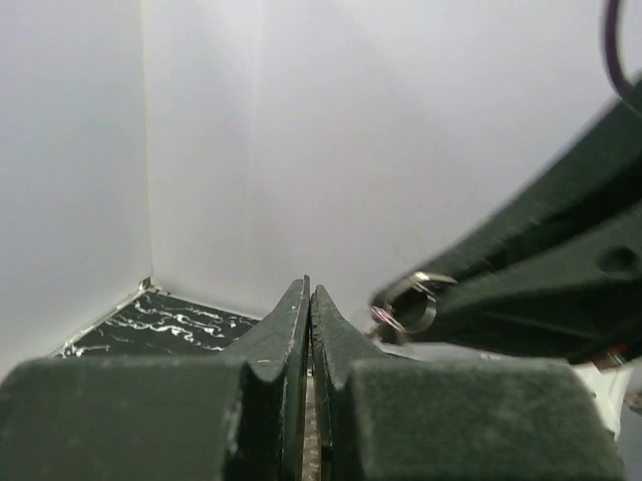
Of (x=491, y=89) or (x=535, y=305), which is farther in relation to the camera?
(x=491, y=89)

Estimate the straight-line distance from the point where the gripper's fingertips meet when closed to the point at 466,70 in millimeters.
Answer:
570

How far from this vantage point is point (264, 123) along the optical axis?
712 mm

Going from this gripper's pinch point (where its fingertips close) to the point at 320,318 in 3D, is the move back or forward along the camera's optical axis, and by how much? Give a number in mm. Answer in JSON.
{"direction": "back", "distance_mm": 41}

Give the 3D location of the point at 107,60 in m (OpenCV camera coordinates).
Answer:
(-0.355, -0.315, 0.670)

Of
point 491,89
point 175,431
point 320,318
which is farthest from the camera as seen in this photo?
point 491,89

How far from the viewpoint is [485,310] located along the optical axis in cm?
13.9

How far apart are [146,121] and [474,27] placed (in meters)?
0.61

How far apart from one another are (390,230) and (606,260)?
0.60 metres

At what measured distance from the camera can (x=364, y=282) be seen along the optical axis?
767mm

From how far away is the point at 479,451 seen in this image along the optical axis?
1.14 inches

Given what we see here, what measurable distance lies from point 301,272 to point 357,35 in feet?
1.44

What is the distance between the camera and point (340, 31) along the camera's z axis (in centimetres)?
62.1

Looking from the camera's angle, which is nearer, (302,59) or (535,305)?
(535,305)

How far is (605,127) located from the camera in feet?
0.41

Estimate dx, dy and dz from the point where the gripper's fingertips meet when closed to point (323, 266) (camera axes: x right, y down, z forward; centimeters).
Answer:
(2.1, 2.6, 63.2)

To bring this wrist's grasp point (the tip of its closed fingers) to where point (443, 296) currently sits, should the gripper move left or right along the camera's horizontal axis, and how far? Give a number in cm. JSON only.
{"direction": "right", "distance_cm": 4.8}

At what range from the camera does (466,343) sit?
0.15m

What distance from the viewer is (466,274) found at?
0.463 feet

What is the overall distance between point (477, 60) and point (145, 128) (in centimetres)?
62.4

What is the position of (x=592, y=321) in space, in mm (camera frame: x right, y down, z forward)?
(103, 29, 144)

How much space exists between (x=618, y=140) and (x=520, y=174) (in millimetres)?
551

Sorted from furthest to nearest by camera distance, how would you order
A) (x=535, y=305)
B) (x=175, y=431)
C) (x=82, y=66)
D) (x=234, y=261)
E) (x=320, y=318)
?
1. (x=234, y=261)
2. (x=82, y=66)
3. (x=535, y=305)
4. (x=320, y=318)
5. (x=175, y=431)

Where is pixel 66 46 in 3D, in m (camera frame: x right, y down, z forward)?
(-0.380, -0.303, 0.597)

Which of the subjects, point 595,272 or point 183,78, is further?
point 183,78

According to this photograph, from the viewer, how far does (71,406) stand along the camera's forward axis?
0.102 feet

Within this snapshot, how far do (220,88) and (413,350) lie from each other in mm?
618
